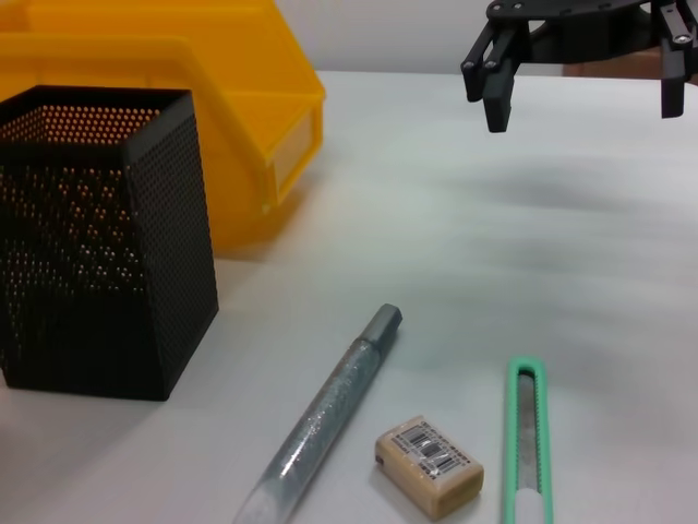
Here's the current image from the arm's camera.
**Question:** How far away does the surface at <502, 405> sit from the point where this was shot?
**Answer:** 26.5 cm

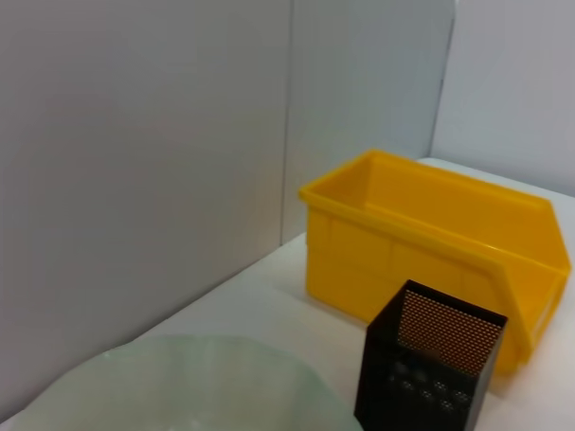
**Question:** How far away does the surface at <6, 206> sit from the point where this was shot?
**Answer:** 36.9 cm

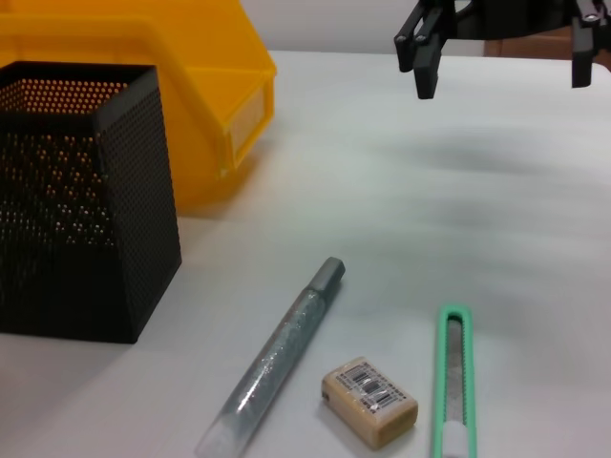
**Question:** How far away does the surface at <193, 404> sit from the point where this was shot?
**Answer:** 23.5 cm

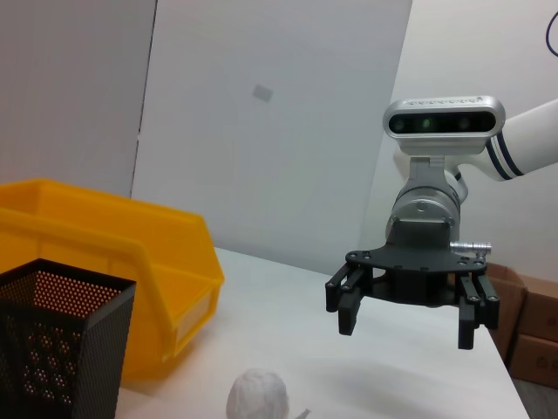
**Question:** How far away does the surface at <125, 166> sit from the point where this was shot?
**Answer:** 87.9 cm

